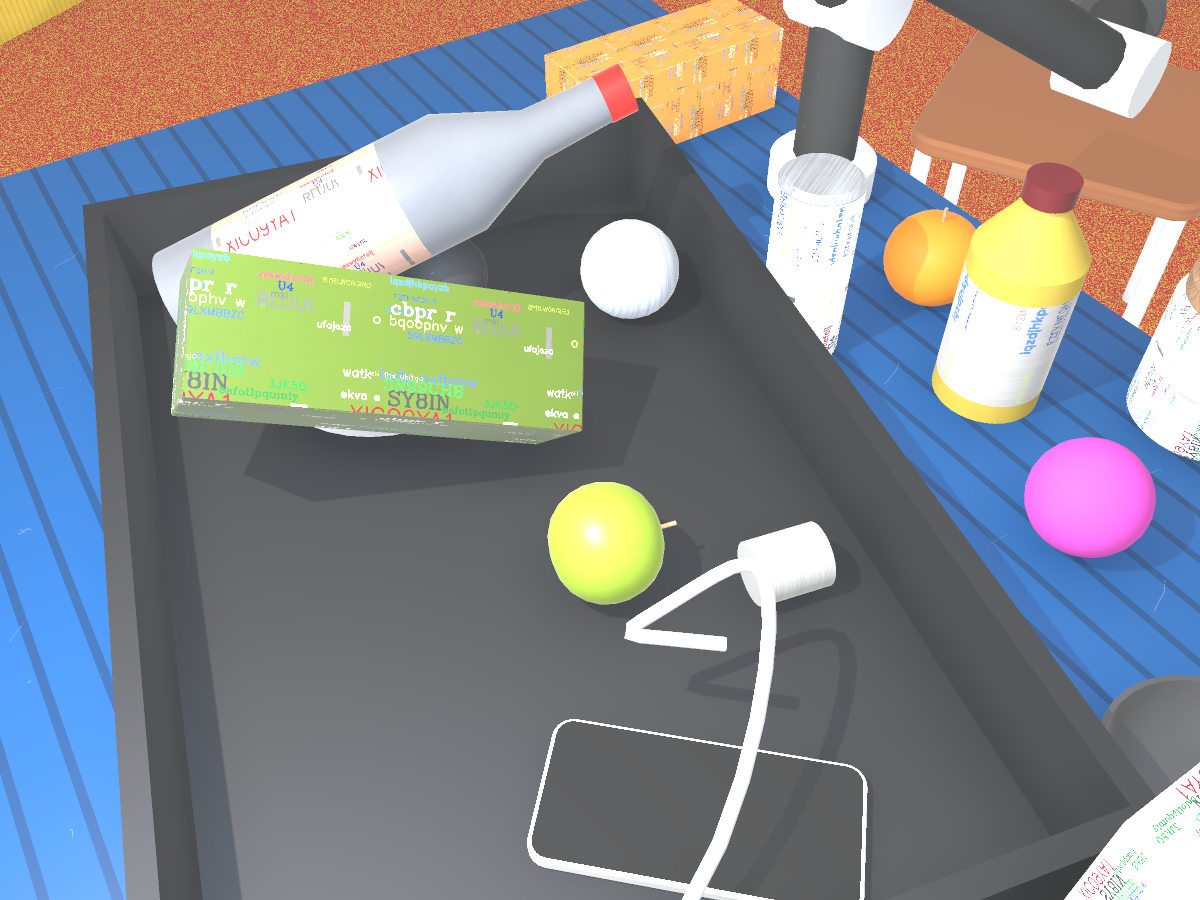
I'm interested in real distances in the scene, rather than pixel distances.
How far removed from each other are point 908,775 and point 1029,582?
5.78 inches

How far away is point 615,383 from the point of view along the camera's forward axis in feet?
2.38

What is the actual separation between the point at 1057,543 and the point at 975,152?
4.078 ft

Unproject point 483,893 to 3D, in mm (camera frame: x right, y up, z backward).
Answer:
(-53, -200, -501)

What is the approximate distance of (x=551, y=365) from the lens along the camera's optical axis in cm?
62.5

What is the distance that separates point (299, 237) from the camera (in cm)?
64.5

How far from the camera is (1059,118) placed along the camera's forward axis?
175.6 centimetres

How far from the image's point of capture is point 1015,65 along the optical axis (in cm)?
187.1

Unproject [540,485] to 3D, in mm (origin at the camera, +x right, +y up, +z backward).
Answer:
(-36, -21, -666)

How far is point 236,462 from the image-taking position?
0.68 metres

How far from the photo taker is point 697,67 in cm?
88.3

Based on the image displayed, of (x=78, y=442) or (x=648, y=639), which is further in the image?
(x=78, y=442)

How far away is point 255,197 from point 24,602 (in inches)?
12.27

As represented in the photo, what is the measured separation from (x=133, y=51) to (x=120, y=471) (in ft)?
8.85

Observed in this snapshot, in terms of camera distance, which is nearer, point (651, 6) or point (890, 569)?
point (890, 569)

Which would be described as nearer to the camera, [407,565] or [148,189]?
[407,565]

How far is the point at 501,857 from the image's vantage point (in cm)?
51.2

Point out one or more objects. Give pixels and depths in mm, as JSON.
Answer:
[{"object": "phone", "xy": [675, 809], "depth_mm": 519}, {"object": "box", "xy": [685, 65], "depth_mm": 875}]
